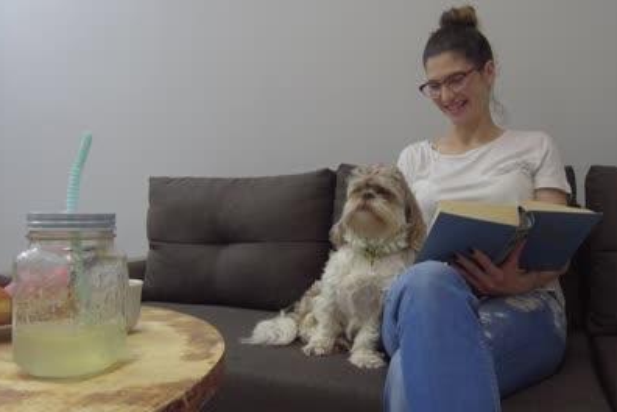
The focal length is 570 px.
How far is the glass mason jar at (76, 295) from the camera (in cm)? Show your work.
Opposite edges: (69, 213), (69, 377)
Real span ~ 21.0 cm
Span in pixels = 377 - 213 = 164 px
Distance from the camera = focal length * real span / span in pixels = 570 * 21.0 / 164 = 73.0 cm
